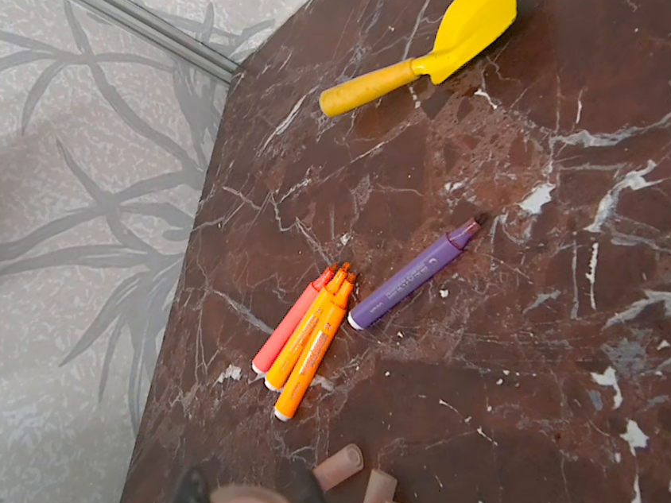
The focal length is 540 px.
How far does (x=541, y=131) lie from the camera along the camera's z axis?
34.9cm

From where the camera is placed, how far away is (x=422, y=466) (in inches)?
13.48

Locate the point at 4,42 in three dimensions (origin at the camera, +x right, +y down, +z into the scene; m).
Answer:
(-0.489, -0.287, 0.692)

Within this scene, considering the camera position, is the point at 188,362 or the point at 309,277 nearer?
the point at 309,277

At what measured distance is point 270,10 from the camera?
2.572ft

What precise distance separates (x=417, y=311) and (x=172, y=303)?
460mm

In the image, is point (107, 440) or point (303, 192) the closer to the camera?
point (303, 192)

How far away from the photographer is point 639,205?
0.29 m

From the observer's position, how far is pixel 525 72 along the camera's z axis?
14.69 inches

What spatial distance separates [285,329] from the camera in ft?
1.54

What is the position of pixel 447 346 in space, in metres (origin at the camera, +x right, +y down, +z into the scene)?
(0.063, 0.052, 0.354)

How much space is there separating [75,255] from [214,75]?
382 mm

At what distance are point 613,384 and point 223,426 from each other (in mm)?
360

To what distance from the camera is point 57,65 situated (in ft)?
2.42

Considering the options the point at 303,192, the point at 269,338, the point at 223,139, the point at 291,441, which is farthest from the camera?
the point at 223,139

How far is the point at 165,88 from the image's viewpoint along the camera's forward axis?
2.790 feet

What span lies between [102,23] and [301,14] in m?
0.34

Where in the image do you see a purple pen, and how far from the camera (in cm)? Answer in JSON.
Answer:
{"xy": [416, 276], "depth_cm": 37.8}
